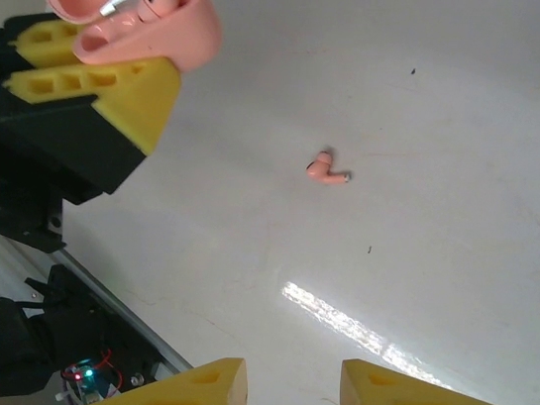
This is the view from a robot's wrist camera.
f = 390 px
**Looking at this photo, which side of the lid holds the earbud at (317, 170), right or left?**
right

**A pointer held at the lid should indicate the earbud at (317, 170). Which way in the image does it aim horizontally, left or right?**
right

**Once the picture is rotated 180 degrees, which would have the smaller top-origin y pixel value, the earbud at (317, 170) or the lid?**
the earbud

